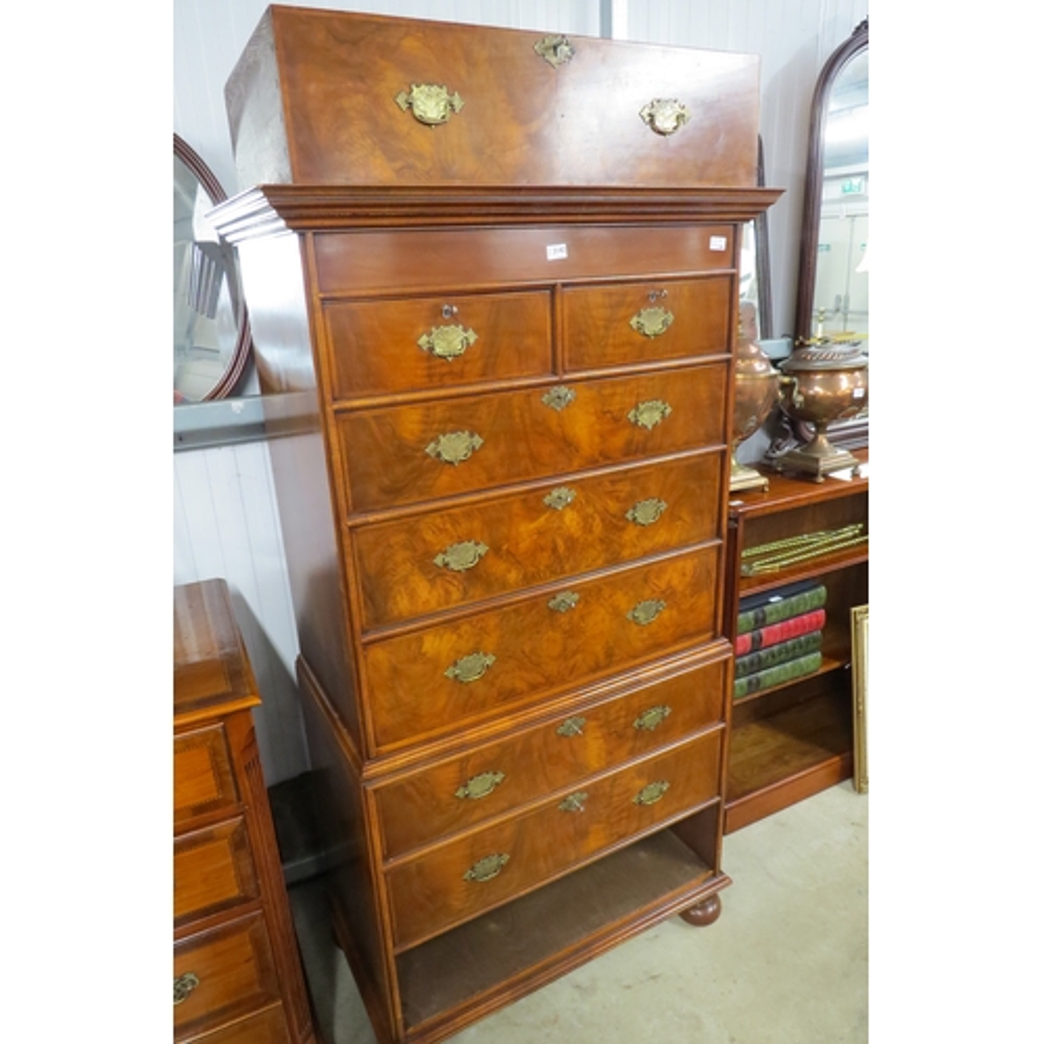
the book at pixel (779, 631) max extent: 0.28 m
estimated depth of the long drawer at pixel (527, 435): 1.72 m
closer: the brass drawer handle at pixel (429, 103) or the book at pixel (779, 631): the brass drawer handle
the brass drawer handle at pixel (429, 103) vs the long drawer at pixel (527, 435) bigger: the long drawer
